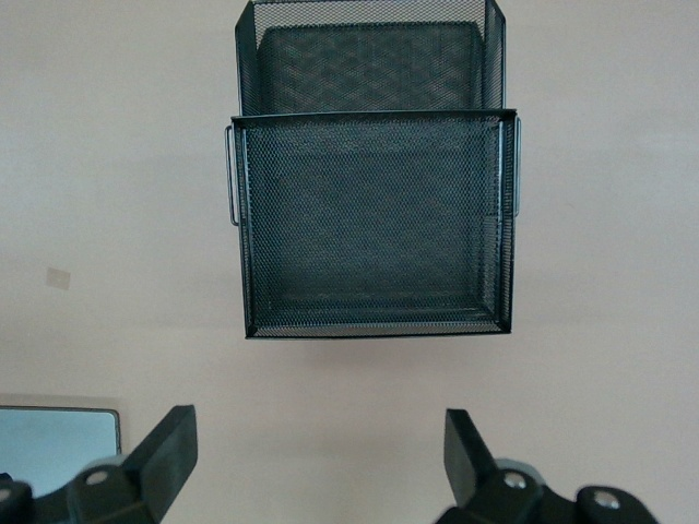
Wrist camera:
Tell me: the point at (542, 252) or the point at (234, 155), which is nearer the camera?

the point at (234, 155)

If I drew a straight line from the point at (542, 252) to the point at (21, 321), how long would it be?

684mm

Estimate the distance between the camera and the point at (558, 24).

498mm

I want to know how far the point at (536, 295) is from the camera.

540mm

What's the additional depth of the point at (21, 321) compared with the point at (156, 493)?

433mm

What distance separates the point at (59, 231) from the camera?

536mm

